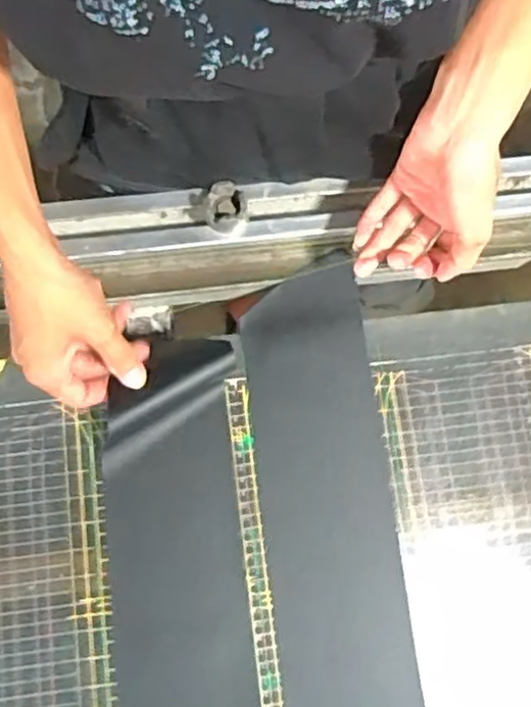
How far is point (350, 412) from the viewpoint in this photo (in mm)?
567

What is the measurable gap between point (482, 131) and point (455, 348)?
8.06 inches

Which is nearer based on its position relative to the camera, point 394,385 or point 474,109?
point 474,109

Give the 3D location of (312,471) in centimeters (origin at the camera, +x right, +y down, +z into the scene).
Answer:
(3.9, 9.6, 55.5)

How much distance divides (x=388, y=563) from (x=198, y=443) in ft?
0.590

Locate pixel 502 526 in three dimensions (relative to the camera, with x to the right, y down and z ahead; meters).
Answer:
(0.192, 0.140, 0.548)

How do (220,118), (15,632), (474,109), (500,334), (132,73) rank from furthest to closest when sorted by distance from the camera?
(500,334) > (15,632) > (220,118) > (474,109) > (132,73)

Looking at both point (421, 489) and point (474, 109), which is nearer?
point (474, 109)

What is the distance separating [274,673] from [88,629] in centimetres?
14.6

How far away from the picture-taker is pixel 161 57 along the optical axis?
0.320 meters

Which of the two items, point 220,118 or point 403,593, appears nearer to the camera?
point 220,118

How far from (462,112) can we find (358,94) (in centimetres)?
6.7

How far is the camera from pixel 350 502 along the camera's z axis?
1.806 feet

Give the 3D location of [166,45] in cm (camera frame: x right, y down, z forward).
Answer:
(-4.6, -14.4, 31.3)

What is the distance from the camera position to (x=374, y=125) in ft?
1.538

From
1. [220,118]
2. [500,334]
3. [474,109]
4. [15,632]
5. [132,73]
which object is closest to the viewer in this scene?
[132,73]

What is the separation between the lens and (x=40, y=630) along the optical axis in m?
0.523

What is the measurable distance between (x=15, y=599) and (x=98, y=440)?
13.4cm

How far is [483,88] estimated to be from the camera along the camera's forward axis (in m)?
0.417

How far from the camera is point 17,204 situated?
0.423m

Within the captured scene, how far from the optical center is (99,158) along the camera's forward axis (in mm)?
520

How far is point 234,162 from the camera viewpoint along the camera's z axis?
19.82 inches

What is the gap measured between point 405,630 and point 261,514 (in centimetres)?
14.2
